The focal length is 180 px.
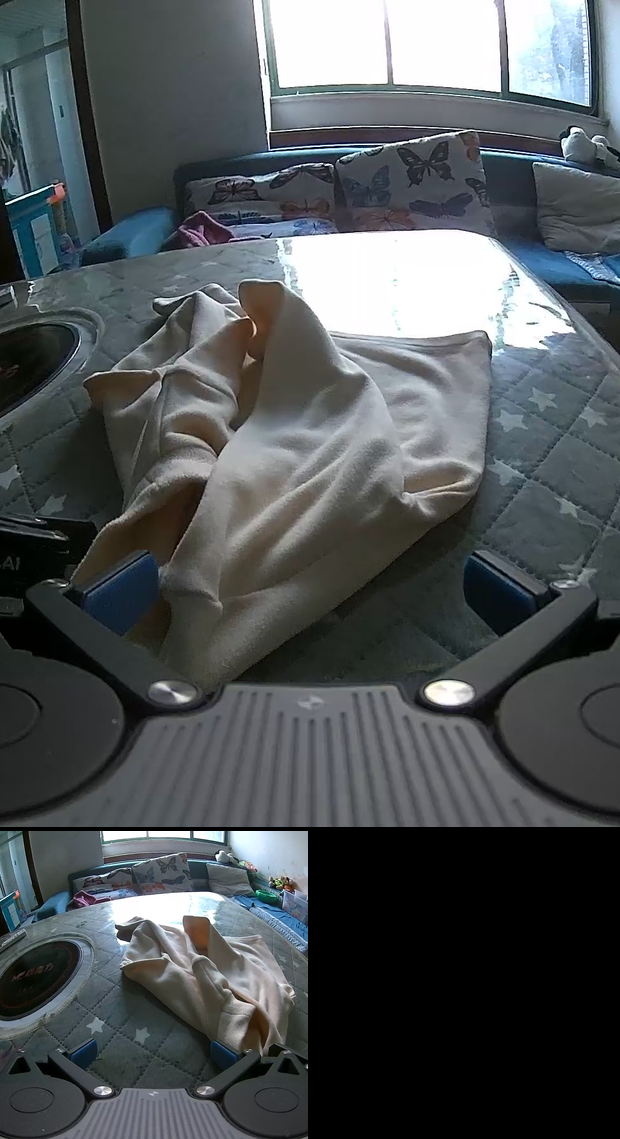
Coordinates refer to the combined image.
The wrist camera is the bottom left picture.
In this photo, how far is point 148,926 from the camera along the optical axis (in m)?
0.298

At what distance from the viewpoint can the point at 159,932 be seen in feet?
0.924

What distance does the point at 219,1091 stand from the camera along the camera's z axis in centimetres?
5.7

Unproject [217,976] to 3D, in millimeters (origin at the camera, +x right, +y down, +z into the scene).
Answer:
(67, -9, 177)

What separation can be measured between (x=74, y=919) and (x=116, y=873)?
1.319 metres

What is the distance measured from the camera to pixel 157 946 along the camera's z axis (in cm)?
27.7

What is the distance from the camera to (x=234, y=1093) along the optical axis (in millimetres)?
51

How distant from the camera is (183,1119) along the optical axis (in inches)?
1.78

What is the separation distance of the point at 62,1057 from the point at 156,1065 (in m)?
0.099

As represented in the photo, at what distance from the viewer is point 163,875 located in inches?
59.08

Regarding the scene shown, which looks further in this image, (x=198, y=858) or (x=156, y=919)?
(x=198, y=858)

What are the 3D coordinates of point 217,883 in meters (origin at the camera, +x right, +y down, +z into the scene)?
(0.706, -1.158, 1.627)

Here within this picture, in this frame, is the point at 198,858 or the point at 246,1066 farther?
the point at 198,858

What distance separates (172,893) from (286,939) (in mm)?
390

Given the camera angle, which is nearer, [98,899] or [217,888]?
[98,899]

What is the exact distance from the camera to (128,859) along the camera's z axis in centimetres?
167.2

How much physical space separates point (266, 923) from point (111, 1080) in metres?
0.520
